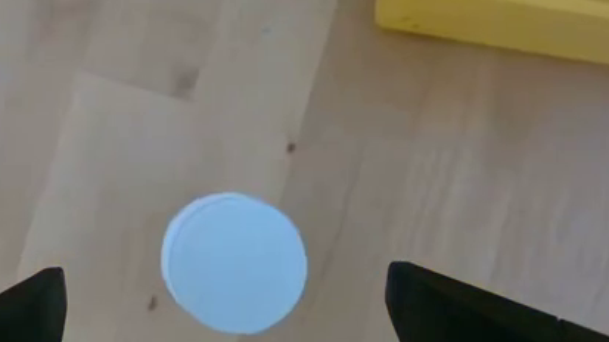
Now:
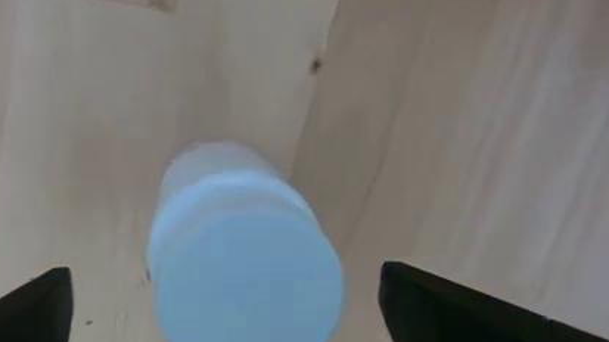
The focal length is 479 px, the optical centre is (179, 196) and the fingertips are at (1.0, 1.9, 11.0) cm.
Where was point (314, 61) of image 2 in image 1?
[290, 144]
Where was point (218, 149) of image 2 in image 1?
[217, 196]
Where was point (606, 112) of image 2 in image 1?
[508, 205]
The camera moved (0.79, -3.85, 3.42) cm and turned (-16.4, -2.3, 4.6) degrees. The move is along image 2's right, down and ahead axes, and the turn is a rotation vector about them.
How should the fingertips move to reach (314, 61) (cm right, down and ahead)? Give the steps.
Same point in image 1: (290, 144)
Lens distortion: small
Without the rotation = (290, 144) rotated by (16.4, 2.3, -4.6) degrees = (310, -15)
Disparity in y = -15 - 61 = -76 px
Pixels from centre = -15 - 196 = -211 px
Depth = (focal length * move down - pixels from centre * move ahead) / disparity = (479 * (-3.85) - (-211) * 3.42) / (-76) = (-1844.15 - (-721.62)) / (-76) = -1122.53 / (-76) = 14.8 cm
Right of the camera = (x - centre x) * depth / focal length = (314 - 179) * 14.8 / 479 = 4.2 cm
Down from the camera = (y - centre y) * depth / focal length = (61 - 196) * 14.8 / 479 = -4.2 cm
Offset = (right, down, depth) - fingertips = (4.2, -4.2, 14.8) - (1.0, 1.9, 11.0) = (3.2, -6.1, 3.8) cm
Between the fingers? no
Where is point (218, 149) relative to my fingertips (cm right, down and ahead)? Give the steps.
Same point in image 1: (217, 196)
Lens distortion: small
Without the rotation = (217, 196) rotated by (16.4, 2.3, -4.6) degrees = (233, 51)
Disparity in y = 51 - 149 = -98 px
Pixels from centre = 51 - 196 = -145 px
Depth = (focal length * move down - pixels from centre * move ahead) / disparity = (479 * (-3.85) - (-145) * 3.42) / (-98) = (-1844.15 - (-495.9)) / (-98) = -1348.25 / (-98) = 13.8 cm
Right of the camera = (x - centre x) * depth / focal length = (218 - 179) * 13.8 / 479 = 1.1 cm
Down from the camera = (y - centre y) * depth / focal length = (149 - 196) * 13.8 / 479 = -1.4 cm
Offset = (right, down, depth) - fingertips = (1.1, -1.4, 13.8) - (1.0, 1.9, 11.0) = (0.1, -3.3, 2.8) cm
Between the fingers? no
